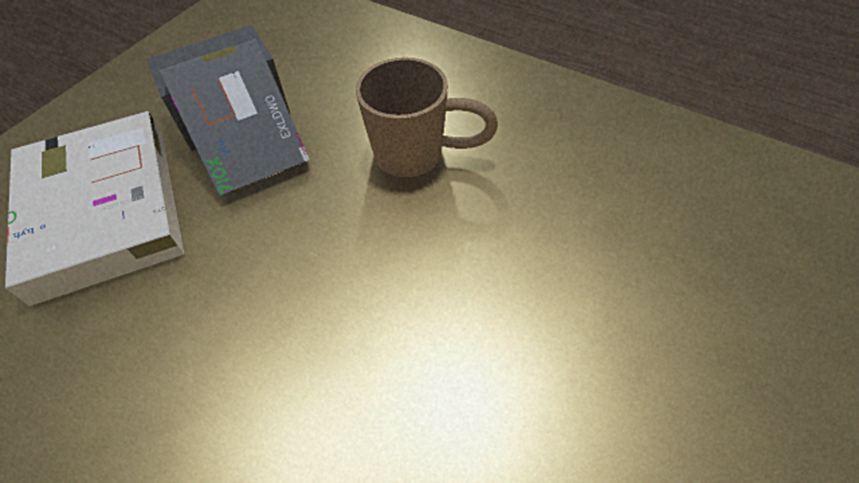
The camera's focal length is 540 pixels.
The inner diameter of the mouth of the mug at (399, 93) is 65 mm.
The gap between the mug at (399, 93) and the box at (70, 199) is 166 mm.
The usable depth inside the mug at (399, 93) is 70 mm.
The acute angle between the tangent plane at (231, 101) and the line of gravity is 47 deg.
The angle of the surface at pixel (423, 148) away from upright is 5 deg.
